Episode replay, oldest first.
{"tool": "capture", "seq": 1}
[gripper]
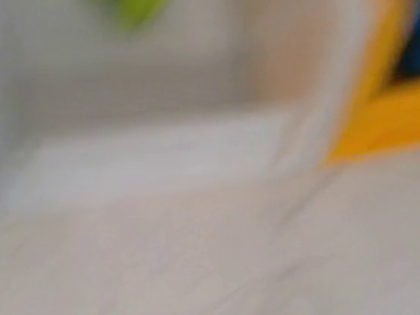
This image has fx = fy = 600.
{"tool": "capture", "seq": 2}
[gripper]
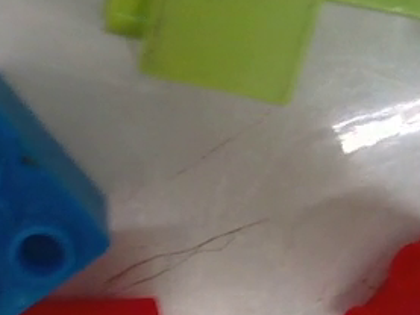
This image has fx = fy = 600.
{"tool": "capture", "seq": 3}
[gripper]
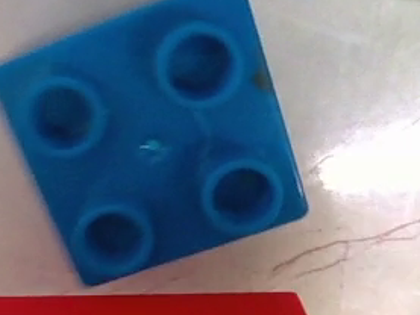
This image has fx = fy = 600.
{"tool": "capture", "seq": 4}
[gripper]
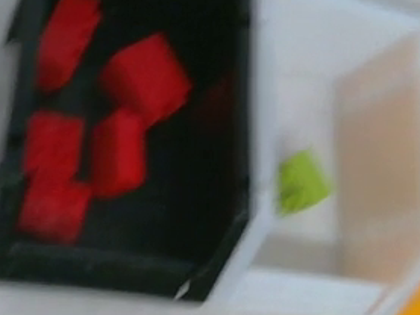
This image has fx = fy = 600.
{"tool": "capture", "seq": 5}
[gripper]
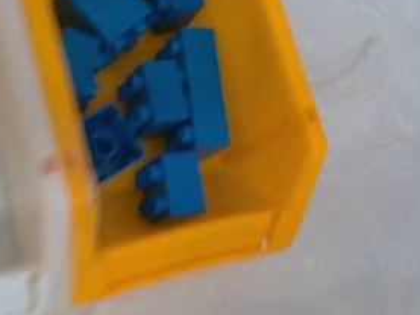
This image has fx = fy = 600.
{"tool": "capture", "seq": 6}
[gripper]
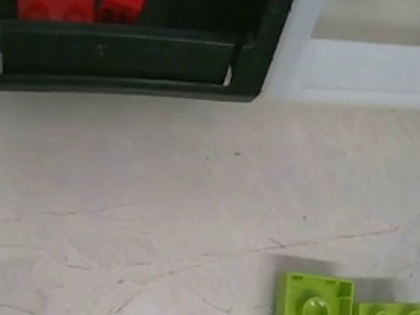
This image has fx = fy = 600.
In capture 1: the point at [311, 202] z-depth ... 262mm
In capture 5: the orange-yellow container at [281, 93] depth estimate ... 286mm
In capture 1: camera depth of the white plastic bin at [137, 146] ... 198mm
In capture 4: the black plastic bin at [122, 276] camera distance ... 292mm
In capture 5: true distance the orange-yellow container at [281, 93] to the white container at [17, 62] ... 123mm
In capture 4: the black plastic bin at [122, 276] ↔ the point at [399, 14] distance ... 228mm
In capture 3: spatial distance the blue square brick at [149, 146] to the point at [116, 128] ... 5mm
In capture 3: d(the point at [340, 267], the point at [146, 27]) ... 54mm
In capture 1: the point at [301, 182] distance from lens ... 262mm
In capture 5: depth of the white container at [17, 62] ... 223mm
